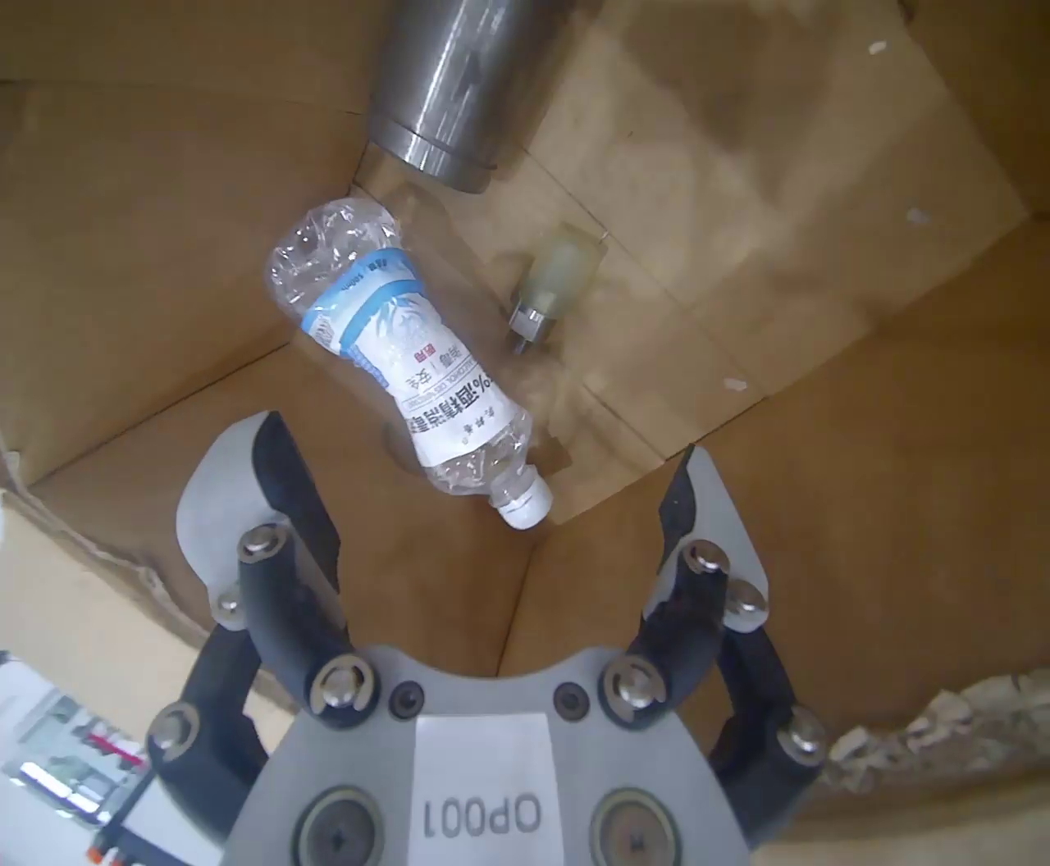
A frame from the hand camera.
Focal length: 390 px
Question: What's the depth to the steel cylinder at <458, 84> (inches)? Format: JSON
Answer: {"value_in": 4.7}

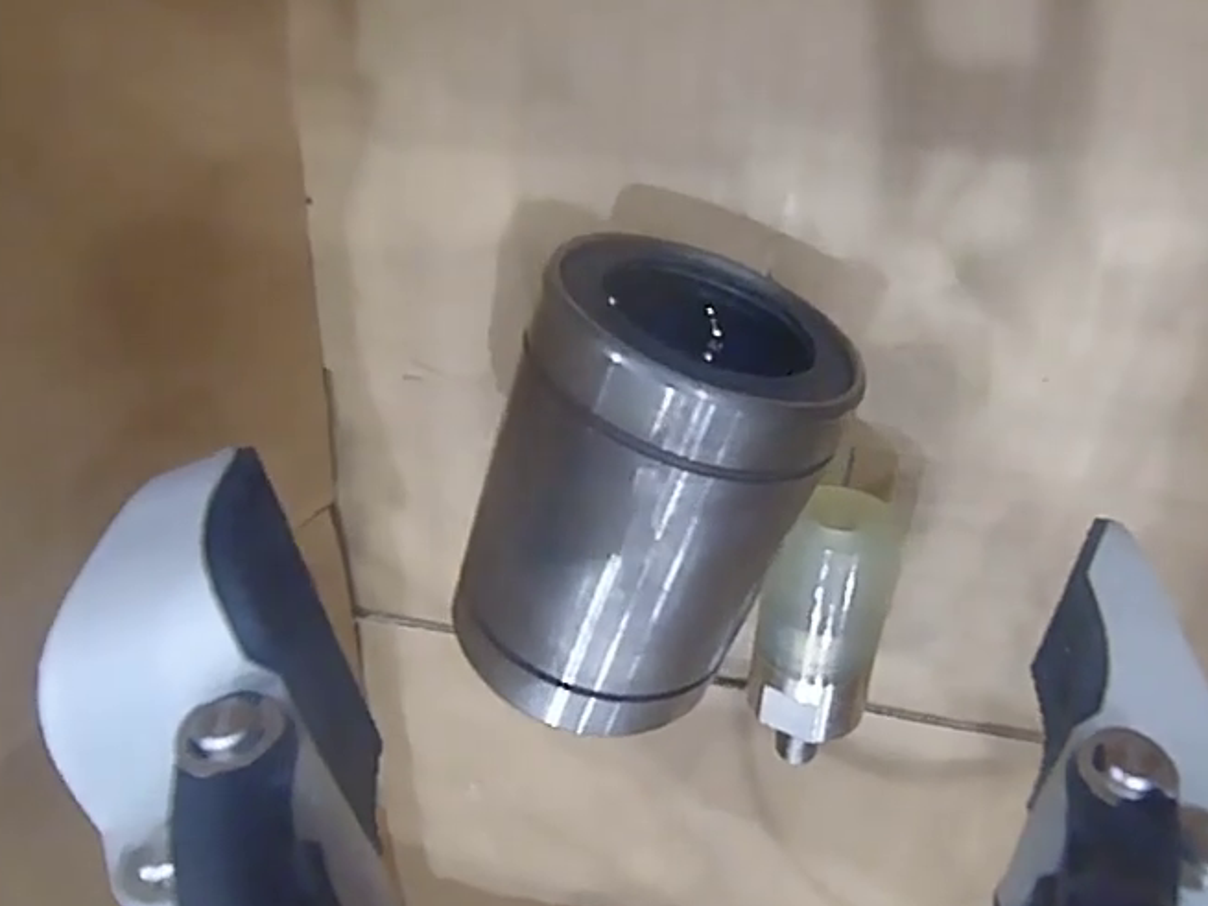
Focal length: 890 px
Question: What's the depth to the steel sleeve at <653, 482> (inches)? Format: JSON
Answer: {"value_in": 4.8}

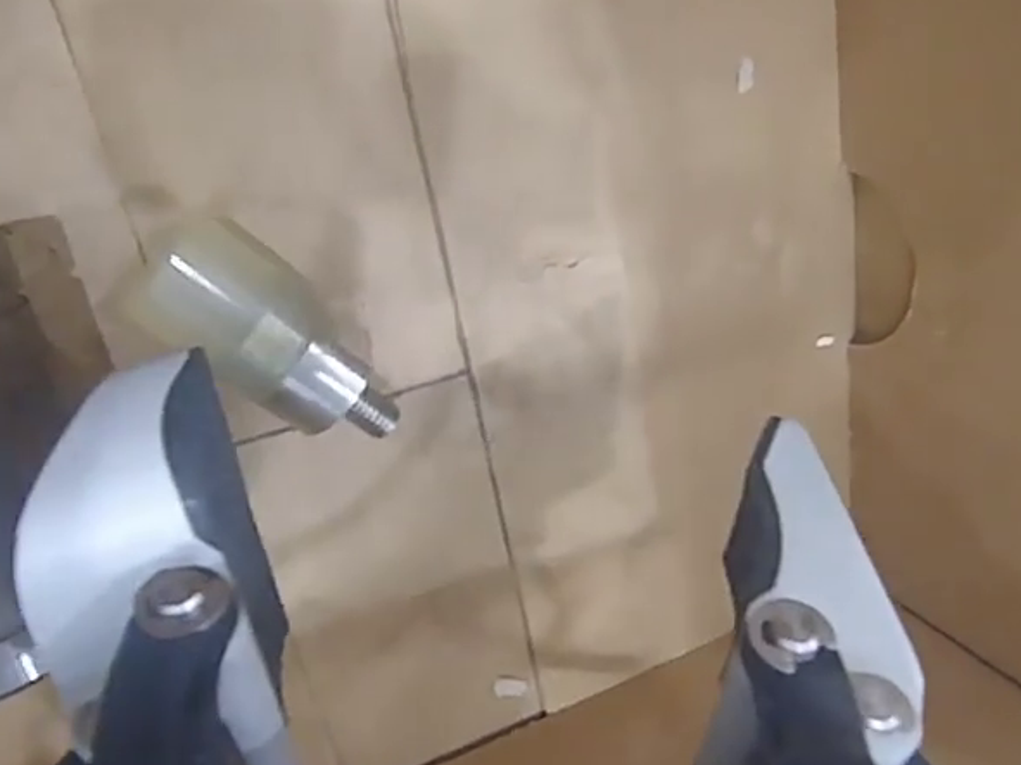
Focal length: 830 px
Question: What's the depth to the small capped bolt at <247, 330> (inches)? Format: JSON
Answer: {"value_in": 6.7}

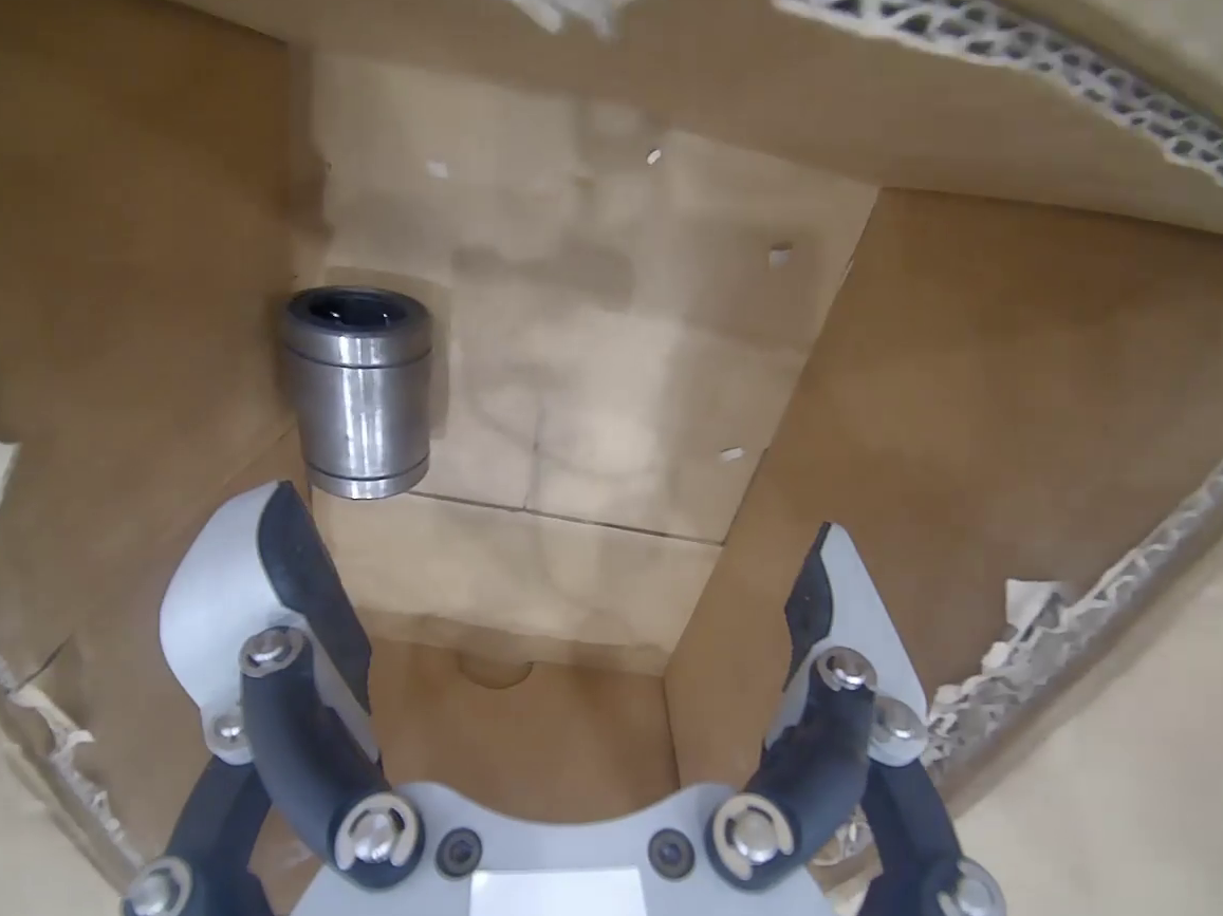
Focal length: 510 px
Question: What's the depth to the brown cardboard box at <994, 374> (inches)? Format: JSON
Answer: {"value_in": 5.0}

